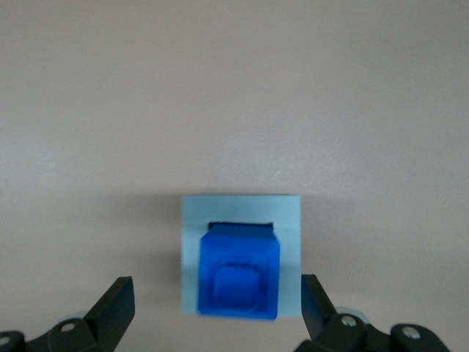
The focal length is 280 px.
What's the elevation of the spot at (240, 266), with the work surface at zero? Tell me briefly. Its height is 13.9cm.
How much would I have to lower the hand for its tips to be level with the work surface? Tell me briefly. I'd estimate 14.2cm.
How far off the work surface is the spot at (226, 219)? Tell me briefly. Its height is 7.5cm.
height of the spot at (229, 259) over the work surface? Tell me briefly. It's 13.8cm up.
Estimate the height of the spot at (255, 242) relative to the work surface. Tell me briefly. It's 13.4cm up.
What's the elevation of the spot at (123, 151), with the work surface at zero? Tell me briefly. Its height is 0.0cm.
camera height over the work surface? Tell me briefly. The camera is at 29.8cm.
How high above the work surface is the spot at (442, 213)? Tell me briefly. It's 0.0cm up.
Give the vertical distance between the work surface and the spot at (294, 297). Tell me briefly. It's 7.4cm up.
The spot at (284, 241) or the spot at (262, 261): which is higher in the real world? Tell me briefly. It's the spot at (262, 261).
